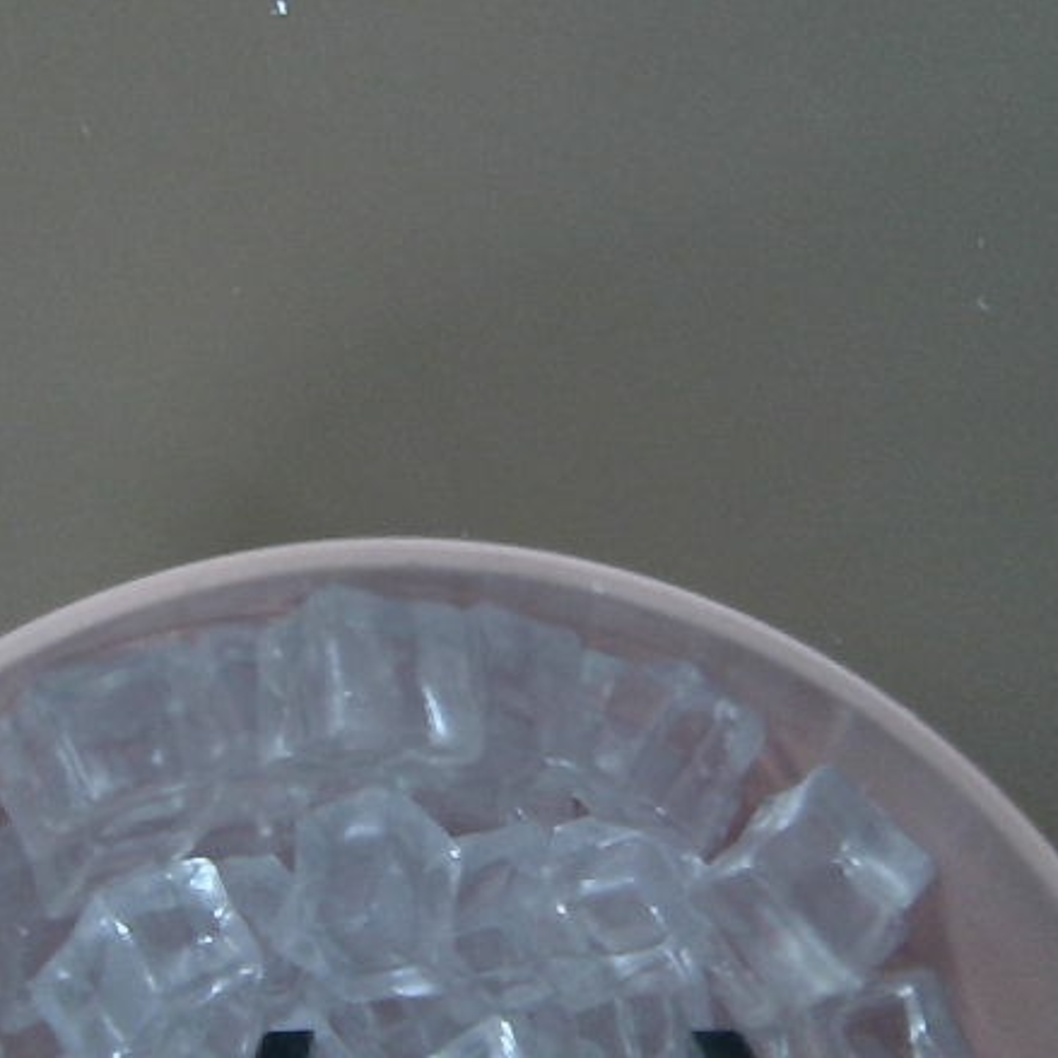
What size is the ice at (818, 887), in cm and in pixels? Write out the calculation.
Actual size ~ 3.3 cm
Edge pixels: (717, 989), (887, 818)
Apparent size = sqrt((887 - 717)**2 + (989 - 818)**2) = 241 px
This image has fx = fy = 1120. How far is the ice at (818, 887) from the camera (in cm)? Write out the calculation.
Depth = focal length * actual size / apparent size = 1120 * 3.3 / 241 = 15.3 cm
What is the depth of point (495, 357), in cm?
23.1
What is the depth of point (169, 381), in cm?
22.9
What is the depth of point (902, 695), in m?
0.228
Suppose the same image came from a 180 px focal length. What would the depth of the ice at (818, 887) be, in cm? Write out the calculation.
Depth = focal length * actual size / apparent size = 180 * 3.3 / 241 = 2.5 cm
